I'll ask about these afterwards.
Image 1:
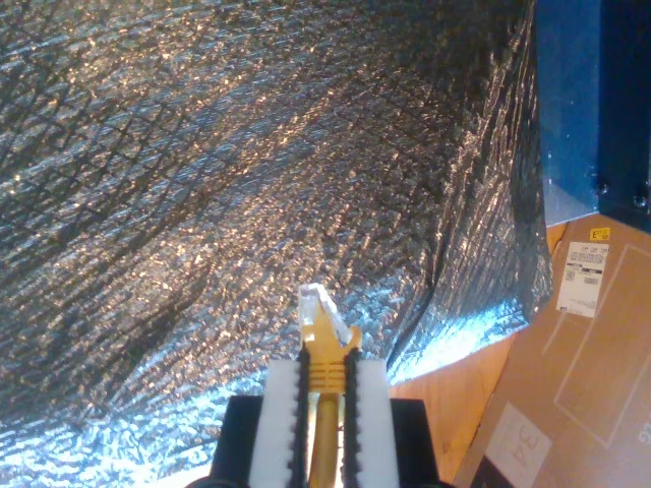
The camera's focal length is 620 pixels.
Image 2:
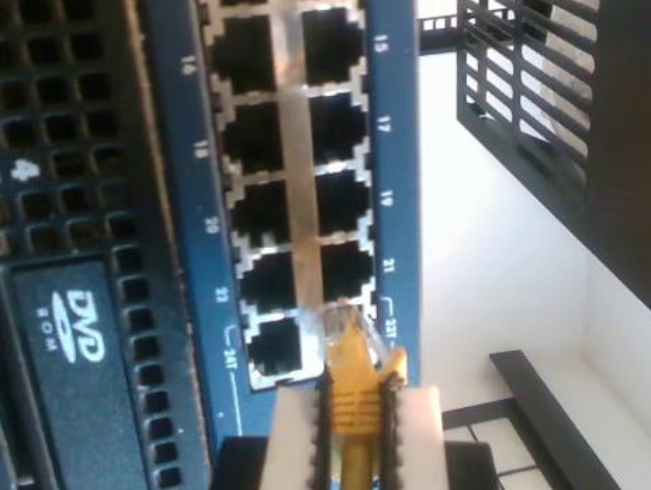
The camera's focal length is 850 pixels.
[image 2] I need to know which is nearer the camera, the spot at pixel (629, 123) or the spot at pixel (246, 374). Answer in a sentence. The nearer one is the spot at pixel (246, 374).
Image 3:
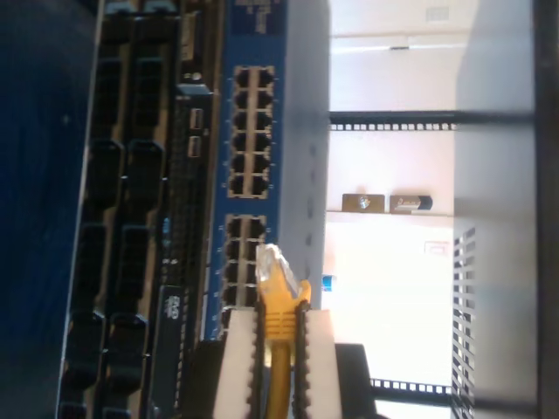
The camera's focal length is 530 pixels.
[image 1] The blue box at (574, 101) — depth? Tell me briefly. Maybe 41.4 cm.
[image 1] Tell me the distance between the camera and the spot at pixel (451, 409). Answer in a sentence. It's 216.5 cm away.
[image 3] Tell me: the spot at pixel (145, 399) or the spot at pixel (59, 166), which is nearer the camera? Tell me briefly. The spot at pixel (145, 399), it seems.
